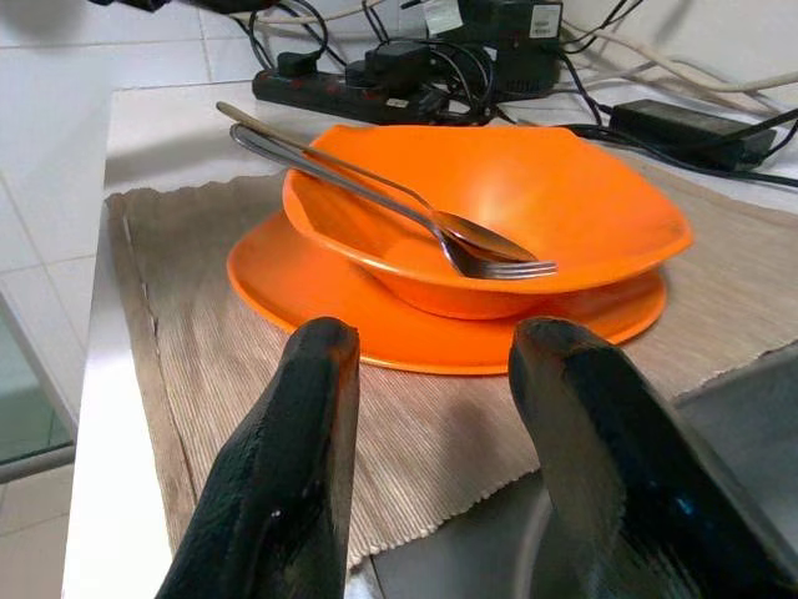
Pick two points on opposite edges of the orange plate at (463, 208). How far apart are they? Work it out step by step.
Physical size ≈ 18.4 cm
Edge pixels: (284, 207), (678, 211)
Size in pixels = sqrt((678 - 284)^2 + (211 - 207)^2) = 394 px
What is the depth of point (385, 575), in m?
0.147
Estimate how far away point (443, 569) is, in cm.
15.1
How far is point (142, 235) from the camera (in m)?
0.324
